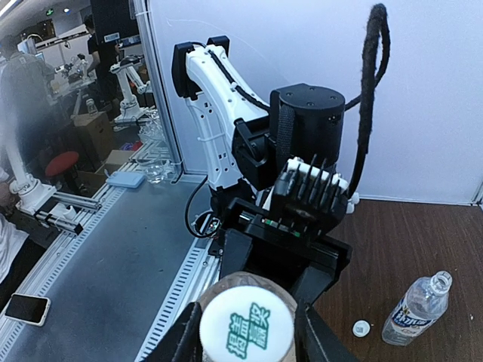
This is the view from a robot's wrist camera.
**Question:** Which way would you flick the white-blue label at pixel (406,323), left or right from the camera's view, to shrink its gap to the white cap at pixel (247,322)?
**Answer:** Left.

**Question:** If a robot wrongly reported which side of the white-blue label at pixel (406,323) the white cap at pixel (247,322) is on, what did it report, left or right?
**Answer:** Right.

